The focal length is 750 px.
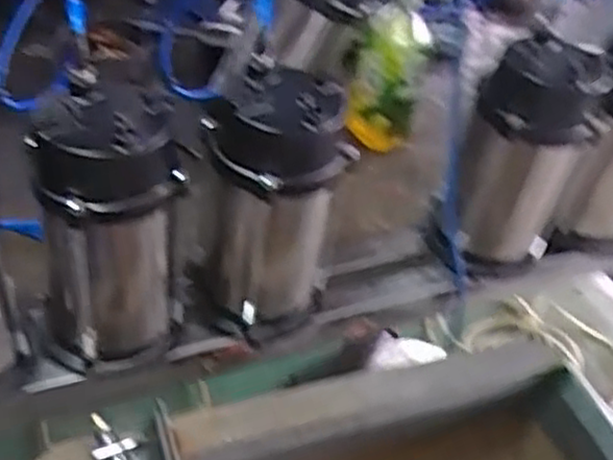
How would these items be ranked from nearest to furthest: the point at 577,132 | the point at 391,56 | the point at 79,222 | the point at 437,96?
1. the point at 79,222
2. the point at 577,132
3. the point at 391,56
4. the point at 437,96

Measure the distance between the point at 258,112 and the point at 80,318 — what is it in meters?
0.251

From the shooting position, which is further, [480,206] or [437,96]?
[437,96]

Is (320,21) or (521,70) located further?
(320,21)

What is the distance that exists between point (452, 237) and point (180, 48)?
543 millimetres

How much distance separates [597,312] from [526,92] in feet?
4.447

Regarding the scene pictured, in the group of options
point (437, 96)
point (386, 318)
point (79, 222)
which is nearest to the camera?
point (79, 222)

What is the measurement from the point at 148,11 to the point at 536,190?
0.704 m

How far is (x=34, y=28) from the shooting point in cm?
108.9

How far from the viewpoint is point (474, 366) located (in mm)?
770

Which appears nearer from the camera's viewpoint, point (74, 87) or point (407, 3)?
point (74, 87)

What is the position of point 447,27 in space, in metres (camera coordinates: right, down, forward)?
(0.242, -0.347, 1.301)

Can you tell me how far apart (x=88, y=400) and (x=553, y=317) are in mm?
1333

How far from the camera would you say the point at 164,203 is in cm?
61.8

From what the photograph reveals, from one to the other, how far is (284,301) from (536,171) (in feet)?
0.973

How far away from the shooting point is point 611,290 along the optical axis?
197.3 centimetres

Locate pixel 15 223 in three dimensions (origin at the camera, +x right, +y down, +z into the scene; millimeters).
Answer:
(-329, -7, 833)

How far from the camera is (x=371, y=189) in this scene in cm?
98.2

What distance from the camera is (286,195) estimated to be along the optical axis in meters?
0.651

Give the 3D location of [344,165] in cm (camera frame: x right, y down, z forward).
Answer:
(3.4, -5.8, 67.4)

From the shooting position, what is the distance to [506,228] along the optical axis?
0.833 m

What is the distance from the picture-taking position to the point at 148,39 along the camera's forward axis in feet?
3.696

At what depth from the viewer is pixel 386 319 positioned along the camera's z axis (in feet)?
2.742
